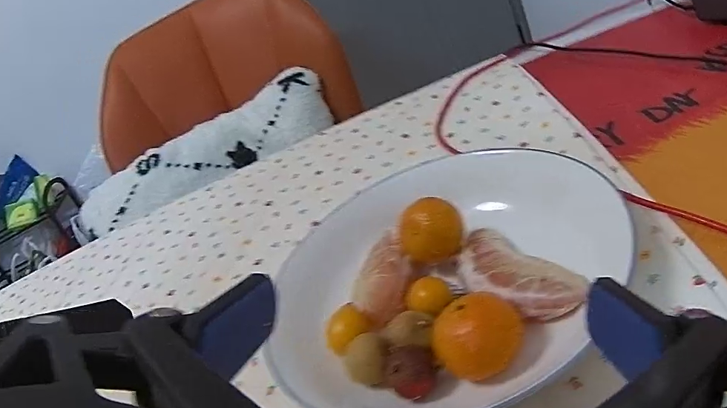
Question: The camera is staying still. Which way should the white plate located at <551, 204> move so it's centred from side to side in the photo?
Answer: Left

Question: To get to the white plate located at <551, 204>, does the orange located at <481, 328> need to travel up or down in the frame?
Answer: Up

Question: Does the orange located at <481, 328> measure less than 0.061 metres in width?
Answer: Yes

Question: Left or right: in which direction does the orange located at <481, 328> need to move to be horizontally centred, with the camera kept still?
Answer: Left

